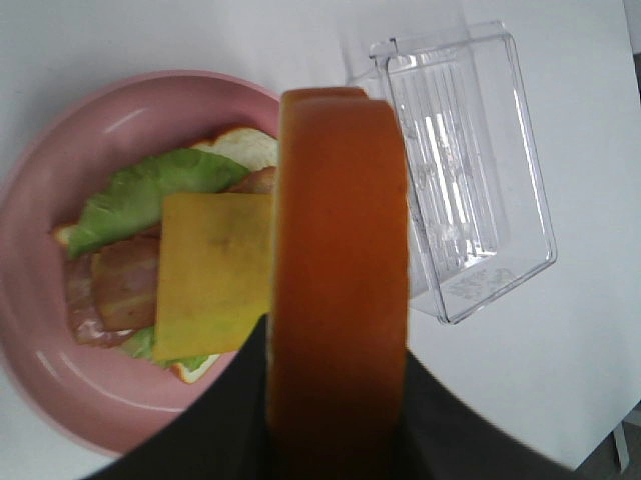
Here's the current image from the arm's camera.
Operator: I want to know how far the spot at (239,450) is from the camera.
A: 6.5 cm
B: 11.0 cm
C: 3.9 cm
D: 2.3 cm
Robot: A: 6.5 cm
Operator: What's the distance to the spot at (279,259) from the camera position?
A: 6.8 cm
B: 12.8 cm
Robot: A: 6.8 cm
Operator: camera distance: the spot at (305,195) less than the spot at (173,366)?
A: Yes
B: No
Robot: A: Yes
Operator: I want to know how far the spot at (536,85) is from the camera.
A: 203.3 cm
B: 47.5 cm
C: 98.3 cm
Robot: B: 47.5 cm
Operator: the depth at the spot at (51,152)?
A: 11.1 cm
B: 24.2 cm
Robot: B: 24.2 cm
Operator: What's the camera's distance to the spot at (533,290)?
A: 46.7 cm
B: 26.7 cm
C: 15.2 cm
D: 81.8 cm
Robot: A: 46.7 cm
